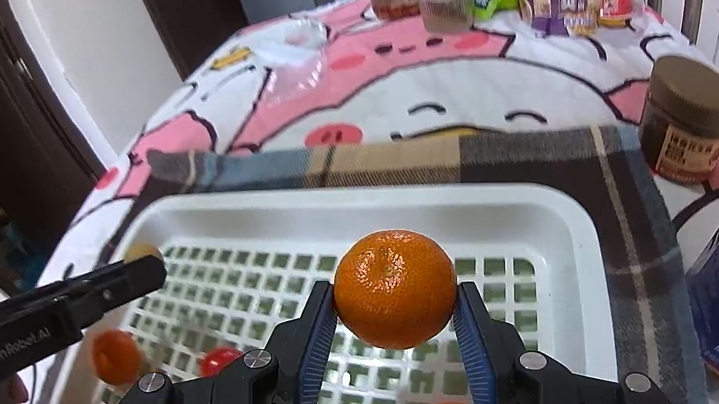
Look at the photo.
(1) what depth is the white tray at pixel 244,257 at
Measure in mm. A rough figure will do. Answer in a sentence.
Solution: In camera coordinates, the white tray at pixel 244,257 has a depth of 222 mm.
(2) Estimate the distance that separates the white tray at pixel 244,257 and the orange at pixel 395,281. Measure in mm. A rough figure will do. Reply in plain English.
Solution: Straight-line distance, the white tray at pixel 244,257 to the orange at pixel 395,281: 153 mm.
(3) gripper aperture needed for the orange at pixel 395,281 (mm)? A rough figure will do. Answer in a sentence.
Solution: The span of the orange at pixel 395,281 from edge to edge is 38 mm.
